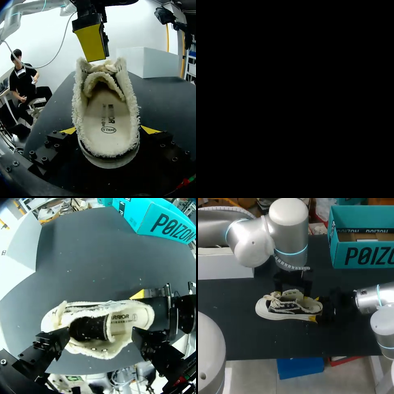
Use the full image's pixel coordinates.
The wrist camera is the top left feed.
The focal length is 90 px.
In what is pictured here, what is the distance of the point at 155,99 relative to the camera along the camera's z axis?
0.19 meters

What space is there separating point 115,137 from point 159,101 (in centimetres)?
16.6

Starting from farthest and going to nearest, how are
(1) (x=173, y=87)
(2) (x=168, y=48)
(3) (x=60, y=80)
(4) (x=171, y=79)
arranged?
(3) (x=60, y=80)
(2) (x=168, y=48)
(4) (x=171, y=79)
(1) (x=173, y=87)

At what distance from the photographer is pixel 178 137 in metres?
0.08

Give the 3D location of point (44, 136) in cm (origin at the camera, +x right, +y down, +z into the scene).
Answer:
(-10.0, 6.9, 12.5)

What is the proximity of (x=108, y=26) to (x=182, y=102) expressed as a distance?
4.959ft

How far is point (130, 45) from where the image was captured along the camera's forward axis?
1203 mm

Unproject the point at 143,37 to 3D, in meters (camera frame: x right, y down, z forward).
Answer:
(0.750, -1.059, 1.067)

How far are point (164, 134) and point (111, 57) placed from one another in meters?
1.52

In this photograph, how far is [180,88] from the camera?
21.8cm

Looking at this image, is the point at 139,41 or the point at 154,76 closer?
the point at 154,76

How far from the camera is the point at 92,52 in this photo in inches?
4.56

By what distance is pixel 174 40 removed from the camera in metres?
1.04

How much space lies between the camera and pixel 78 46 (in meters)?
1.22

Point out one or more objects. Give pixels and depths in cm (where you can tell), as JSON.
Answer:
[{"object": "tongue", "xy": [101, 75], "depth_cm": 12.5}, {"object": "insole", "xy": [106, 118]}]

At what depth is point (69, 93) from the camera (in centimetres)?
27.1

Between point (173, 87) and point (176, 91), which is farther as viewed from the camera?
point (173, 87)
